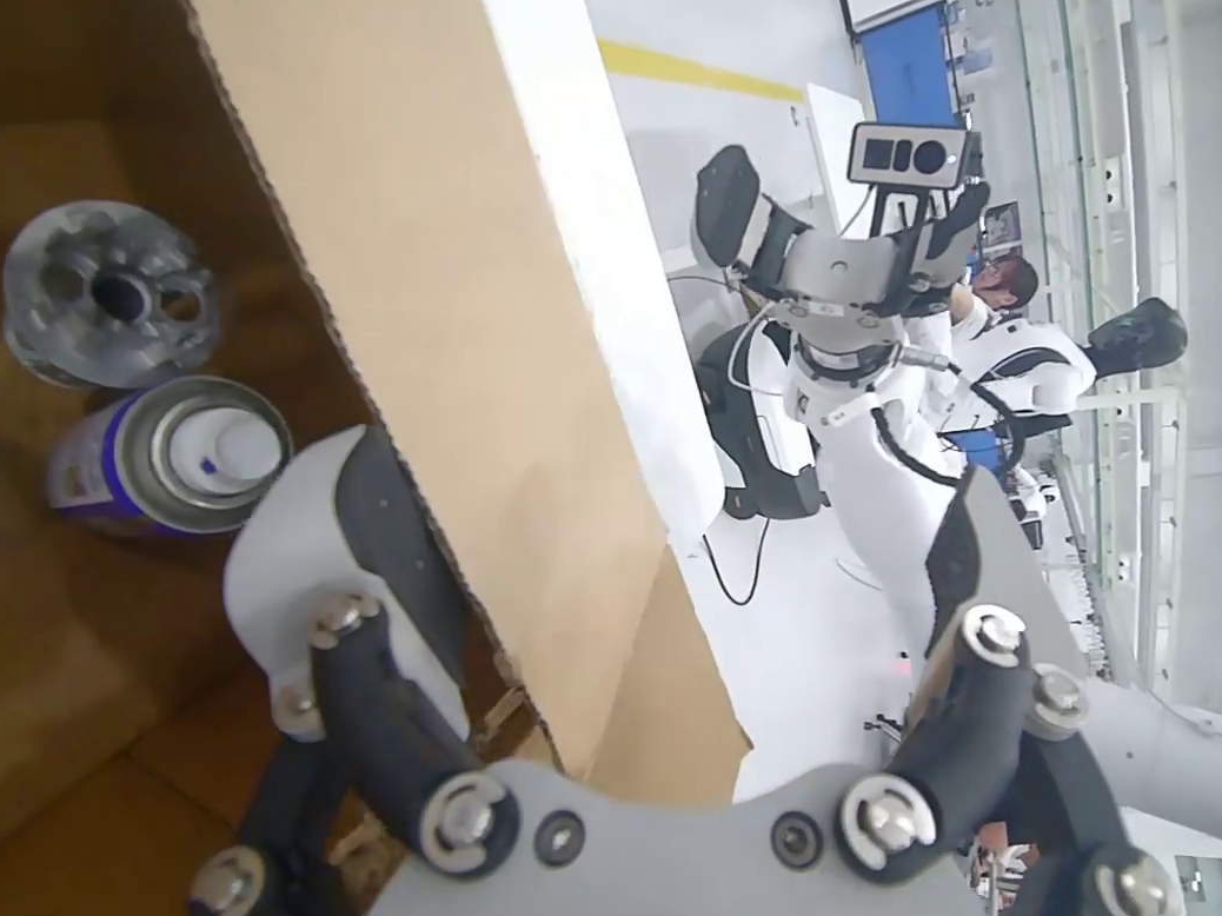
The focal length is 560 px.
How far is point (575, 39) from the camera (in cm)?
49.3
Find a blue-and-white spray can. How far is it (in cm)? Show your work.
Pixel: (164, 455)
Edge pixels: (169, 382), (169, 536)
Size in the image = 536 - 382 = 154 px
Physical size ≈ 4.0 cm
Distance from the camera = focal length × physical size / size in the image = 560 × 4.0 / 154 = 14.5 cm
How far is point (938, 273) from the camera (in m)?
0.253
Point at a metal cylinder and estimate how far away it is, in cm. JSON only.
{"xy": [105, 293], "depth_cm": 15.9}
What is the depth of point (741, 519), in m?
2.348
